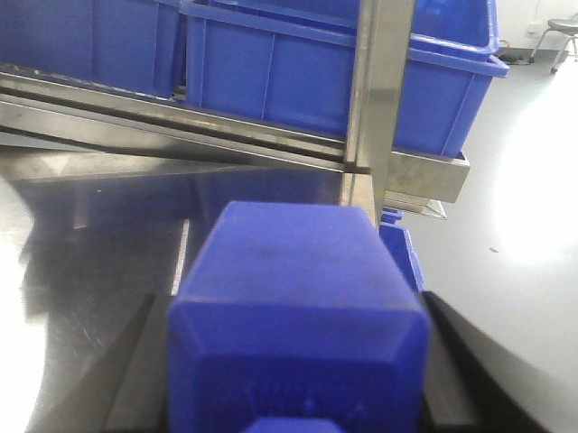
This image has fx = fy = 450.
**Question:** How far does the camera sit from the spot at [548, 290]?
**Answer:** 1615 mm

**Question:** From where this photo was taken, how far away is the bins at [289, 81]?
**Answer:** 678 mm

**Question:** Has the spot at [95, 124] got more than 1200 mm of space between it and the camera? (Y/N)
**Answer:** N

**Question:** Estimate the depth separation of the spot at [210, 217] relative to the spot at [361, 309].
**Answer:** 447 mm

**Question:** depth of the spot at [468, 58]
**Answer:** 632 mm

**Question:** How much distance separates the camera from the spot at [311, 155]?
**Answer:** 689 mm

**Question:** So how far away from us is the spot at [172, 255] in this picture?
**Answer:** 453 mm

